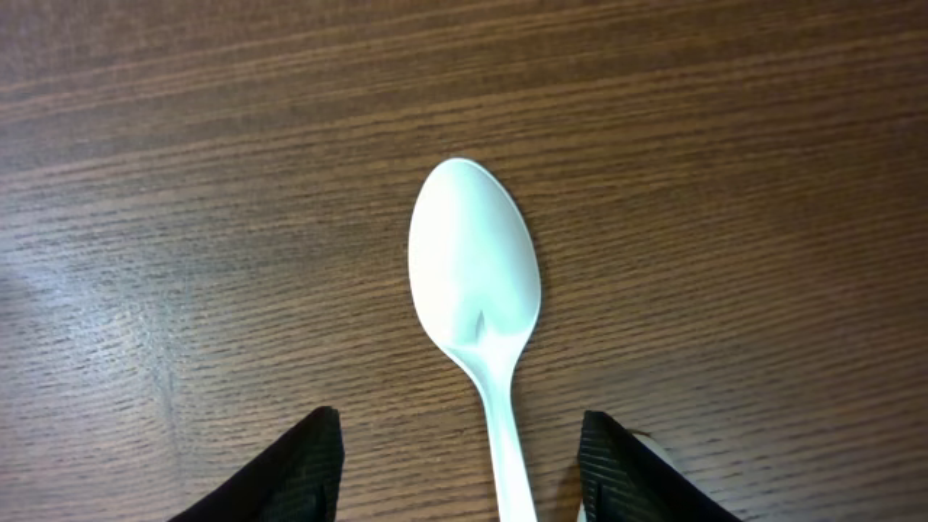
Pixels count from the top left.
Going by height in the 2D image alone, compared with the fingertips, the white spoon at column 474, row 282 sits higher.
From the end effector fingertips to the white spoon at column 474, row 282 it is 4.9 centimetres.
